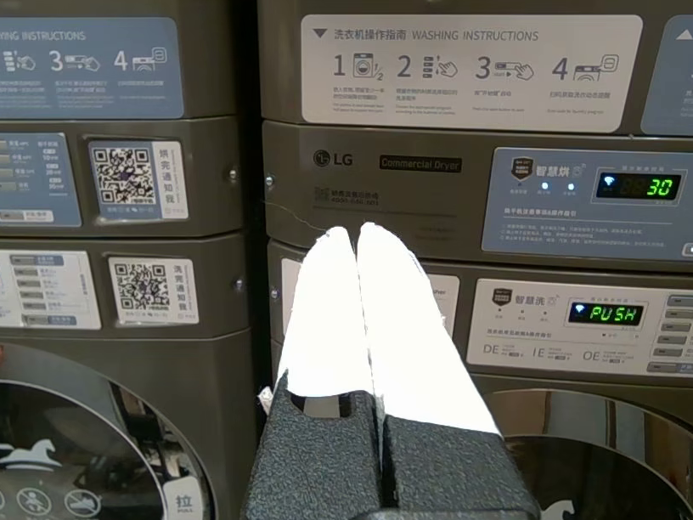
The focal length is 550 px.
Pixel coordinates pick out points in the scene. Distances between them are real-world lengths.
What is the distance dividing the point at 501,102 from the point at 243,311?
380 mm

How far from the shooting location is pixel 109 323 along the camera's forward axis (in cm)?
65.9

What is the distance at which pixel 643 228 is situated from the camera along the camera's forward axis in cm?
54.3

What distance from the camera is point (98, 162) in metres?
0.576

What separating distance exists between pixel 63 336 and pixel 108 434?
6.69 inches

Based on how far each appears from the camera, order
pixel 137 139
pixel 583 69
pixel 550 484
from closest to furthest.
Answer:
pixel 583 69
pixel 137 139
pixel 550 484

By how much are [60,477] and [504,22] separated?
818 mm

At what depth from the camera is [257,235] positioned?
25.91 inches

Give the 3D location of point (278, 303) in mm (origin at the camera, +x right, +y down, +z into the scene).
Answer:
(-80, 51, 643)

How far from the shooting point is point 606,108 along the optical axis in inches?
19.58

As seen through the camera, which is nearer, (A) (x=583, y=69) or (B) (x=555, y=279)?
(A) (x=583, y=69)

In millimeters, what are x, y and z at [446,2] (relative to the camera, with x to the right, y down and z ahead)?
(83, -216, 474)

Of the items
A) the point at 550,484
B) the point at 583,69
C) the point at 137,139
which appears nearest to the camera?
the point at 583,69

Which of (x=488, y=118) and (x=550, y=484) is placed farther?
(x=550, y=484)

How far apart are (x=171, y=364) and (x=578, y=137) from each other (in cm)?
52.4

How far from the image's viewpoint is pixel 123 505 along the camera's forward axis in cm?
80.2

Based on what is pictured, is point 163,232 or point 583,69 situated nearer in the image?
point 583,69

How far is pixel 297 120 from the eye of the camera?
538mm

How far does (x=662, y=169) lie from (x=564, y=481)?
1.304 ft

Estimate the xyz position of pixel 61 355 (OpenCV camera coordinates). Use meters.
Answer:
(-0.363, 0.121, 0.681)

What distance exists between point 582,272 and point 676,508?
14.57 inches

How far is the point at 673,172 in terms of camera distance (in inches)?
20.46

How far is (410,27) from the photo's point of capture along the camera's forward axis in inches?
19.09
